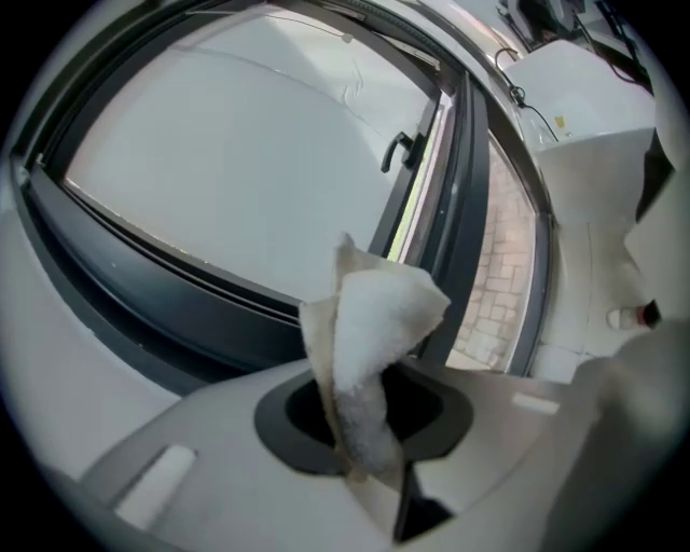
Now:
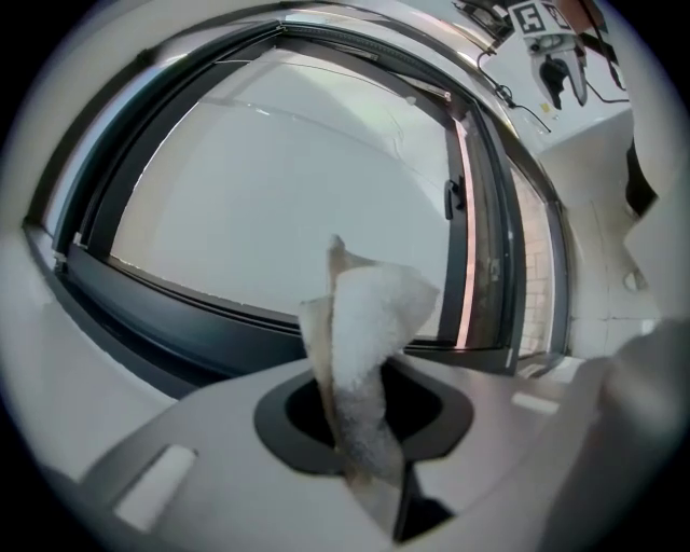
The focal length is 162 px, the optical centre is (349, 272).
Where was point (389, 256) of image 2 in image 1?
[275, 192]
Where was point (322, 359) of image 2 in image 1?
on the gripper
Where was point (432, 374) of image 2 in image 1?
on the gripper
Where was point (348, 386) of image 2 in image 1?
moved
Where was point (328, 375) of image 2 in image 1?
on the gripper
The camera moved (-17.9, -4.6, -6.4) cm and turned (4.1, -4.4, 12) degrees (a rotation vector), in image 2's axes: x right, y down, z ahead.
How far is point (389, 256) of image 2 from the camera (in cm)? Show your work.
In image 1: (275, 192)
Lens distortion: too large to triangulate
Estimated depth ≈ 28.3 cm
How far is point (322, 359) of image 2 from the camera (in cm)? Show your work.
In image 1: it moves with the camera, so can't triangulate
Estimated depth ≈ 7.7 cm
